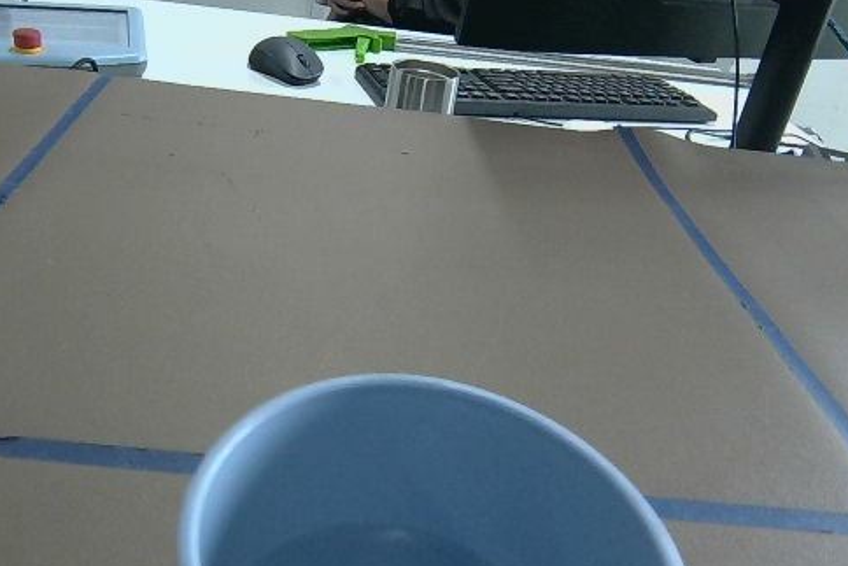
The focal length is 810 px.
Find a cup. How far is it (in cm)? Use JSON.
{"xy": [407, 545], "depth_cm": 17.5}
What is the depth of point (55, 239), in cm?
39.9
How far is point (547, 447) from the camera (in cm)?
15.0
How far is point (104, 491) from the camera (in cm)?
26.4
